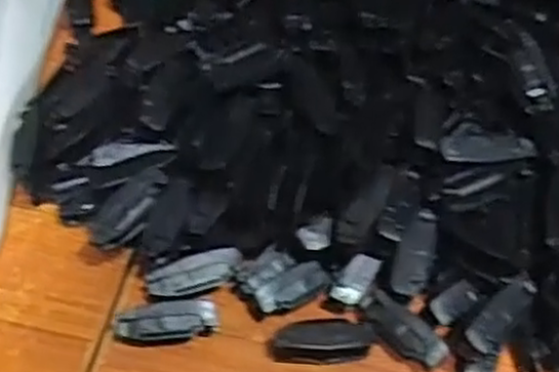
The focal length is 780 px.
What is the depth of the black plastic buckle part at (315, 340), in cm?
38.2
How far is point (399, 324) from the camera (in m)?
0.377
